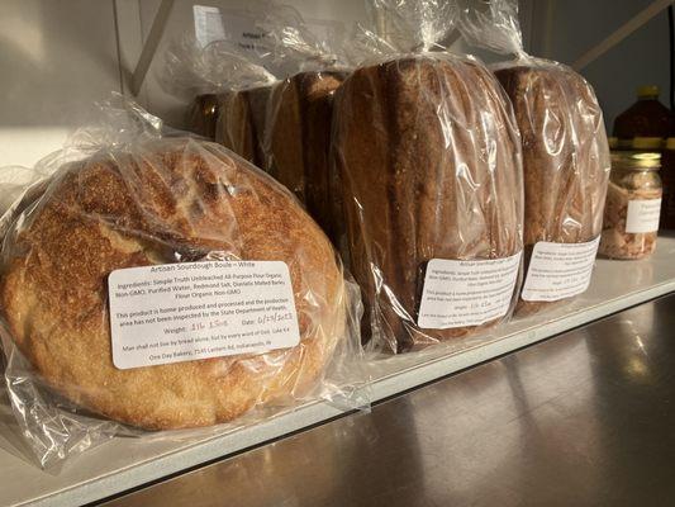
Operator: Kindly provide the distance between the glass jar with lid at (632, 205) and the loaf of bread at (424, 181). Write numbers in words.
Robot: Three hundred ninety-nine millimetres.
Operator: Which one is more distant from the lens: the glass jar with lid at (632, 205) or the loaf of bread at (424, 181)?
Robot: The glass jar with lid.
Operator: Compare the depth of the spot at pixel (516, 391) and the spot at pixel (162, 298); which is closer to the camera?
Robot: The spot at pixel (162, 298).
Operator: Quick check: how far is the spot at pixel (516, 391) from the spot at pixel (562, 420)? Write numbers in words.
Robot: Fifty-five millimetres.
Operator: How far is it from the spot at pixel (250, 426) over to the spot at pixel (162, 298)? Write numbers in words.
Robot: One hundred nineteen millimetres.
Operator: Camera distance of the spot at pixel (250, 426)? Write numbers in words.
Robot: Six hundred sixty-six millimetres.
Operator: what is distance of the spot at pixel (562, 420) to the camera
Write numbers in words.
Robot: Seven hundred three millimetres.
